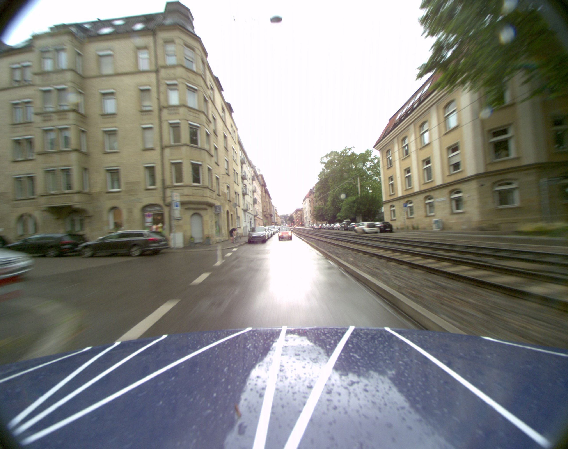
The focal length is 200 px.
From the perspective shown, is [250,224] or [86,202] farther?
[250,224]

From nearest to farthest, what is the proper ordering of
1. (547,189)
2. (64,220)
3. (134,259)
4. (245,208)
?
1. (134,259)
2. (547,189)
3. (64,220)
4. (245,208)

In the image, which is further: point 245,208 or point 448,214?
point 245,208

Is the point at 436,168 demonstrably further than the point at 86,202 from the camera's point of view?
Yes

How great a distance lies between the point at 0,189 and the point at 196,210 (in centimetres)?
1676

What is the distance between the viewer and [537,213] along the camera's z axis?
47.7ft

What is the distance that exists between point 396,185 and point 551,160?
14777 millimetres

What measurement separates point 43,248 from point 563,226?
2920 centimetres

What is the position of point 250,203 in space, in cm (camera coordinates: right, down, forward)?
(-690, -460, 4008)

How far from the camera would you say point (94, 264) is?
9.45 metres

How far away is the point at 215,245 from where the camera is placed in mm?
17317

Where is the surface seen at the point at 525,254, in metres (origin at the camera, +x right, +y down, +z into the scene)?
(7.46, 0.87, 6.19)

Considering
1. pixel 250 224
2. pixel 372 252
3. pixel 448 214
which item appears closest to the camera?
pixel 372 252

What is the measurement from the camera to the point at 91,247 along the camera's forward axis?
1124cm

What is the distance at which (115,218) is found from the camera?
18256 mm

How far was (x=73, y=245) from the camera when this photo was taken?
39.3 ft

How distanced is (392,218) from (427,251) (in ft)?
79.1

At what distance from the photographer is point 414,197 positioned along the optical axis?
24988 mm

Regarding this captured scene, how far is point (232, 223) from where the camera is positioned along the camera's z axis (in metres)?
25.0

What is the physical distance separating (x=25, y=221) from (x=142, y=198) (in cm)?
1176

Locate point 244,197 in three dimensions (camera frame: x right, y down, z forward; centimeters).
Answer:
(-696, -496, 3369)

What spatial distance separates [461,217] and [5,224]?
3999cm

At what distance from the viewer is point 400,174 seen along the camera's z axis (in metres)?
27.6
